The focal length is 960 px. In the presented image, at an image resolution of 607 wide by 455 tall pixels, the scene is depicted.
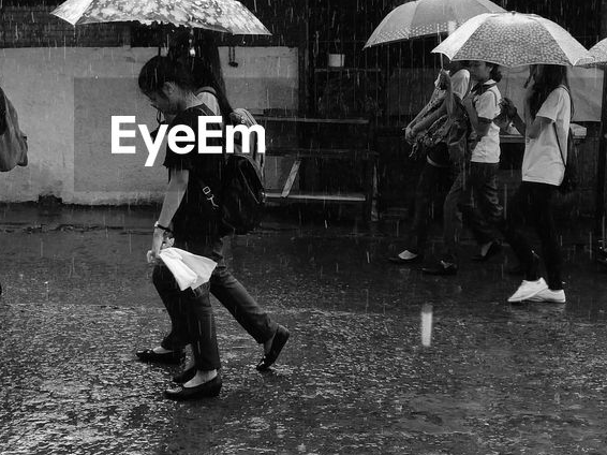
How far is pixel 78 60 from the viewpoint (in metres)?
9.58

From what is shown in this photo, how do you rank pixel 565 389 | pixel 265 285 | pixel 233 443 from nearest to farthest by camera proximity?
pixel 233 443 < pixel 565 389 < pixel 265 285

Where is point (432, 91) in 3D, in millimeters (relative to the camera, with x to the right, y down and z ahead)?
(1367, -1439, 10062)

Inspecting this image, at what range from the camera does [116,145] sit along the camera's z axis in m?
9.74

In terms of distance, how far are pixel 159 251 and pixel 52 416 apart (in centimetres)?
92

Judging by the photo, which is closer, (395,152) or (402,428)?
(402,428)

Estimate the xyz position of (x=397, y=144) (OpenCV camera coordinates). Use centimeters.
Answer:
(97, -87, 993)

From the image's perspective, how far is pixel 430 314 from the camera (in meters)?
6.40

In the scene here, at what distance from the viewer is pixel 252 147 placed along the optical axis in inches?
183

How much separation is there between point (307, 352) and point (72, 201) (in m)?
5.00

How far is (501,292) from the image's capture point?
22.9 ft

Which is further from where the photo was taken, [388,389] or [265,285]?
[265,285]

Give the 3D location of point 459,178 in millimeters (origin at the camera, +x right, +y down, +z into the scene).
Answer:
(1239, -394, 7629)

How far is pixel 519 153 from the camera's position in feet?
33.1

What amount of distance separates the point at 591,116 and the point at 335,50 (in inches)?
108

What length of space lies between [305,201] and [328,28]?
1.91m

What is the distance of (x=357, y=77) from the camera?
33.0 feet

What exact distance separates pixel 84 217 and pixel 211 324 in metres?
5.04

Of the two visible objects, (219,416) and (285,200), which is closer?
(219,416)

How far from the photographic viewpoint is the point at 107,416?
458cm

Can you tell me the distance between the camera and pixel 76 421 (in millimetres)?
4518

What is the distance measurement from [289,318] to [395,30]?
9.57 feet

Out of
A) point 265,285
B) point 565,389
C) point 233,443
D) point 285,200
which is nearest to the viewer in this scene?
point 233,443
